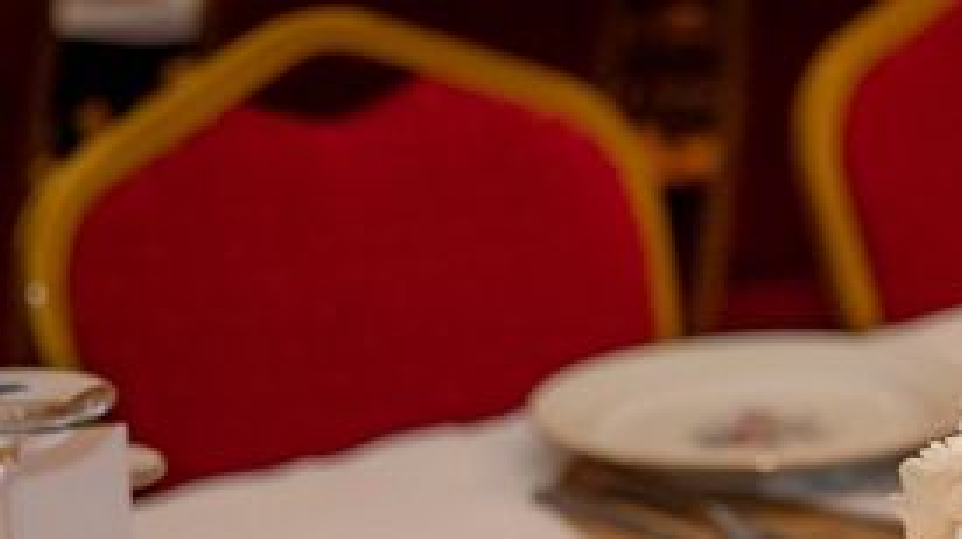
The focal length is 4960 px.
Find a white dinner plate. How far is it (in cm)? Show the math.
Position in the image: (750, 404)
Edge pixels: (533, 411), (960, 397)
Apparent span = √((960 - 533)² + (411 - 397)²) = 427 px
Real span ≈ 20.7 cm
Distance from the camera = focal length · real span / apparent span = 4960 · 20.7 / 427 = 240.4 cm
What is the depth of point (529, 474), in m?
2.327
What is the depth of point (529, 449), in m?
2.366
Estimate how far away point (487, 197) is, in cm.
262.3
